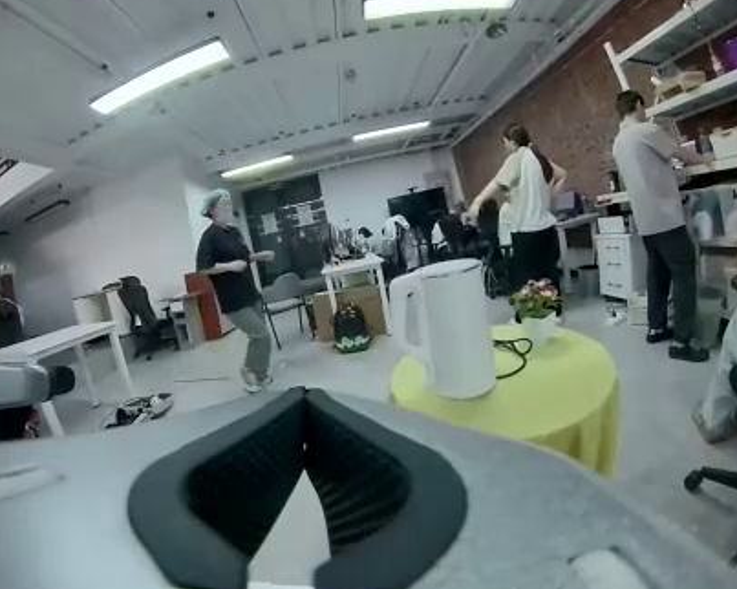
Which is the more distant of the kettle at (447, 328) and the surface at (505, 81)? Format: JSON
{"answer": "surface at (505, 81)"}
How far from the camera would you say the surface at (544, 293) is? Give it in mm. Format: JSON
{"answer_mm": 632}
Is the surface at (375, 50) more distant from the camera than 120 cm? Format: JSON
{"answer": true}
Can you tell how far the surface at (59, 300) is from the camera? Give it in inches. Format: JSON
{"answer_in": 117.0}
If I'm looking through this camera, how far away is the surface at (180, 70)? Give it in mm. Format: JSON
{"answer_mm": 1201}
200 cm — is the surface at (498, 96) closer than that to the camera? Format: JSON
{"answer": false}
